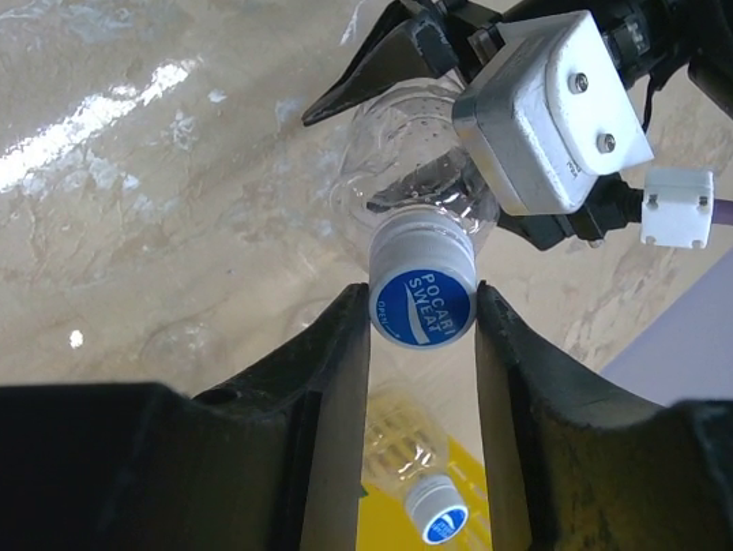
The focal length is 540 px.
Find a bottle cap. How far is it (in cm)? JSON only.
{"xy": [421, 257], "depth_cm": 13.7}
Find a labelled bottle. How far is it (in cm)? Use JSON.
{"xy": [414, 206], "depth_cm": 16.5}
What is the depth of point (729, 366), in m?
0.704
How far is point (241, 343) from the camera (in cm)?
43.1
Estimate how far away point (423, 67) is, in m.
0.197
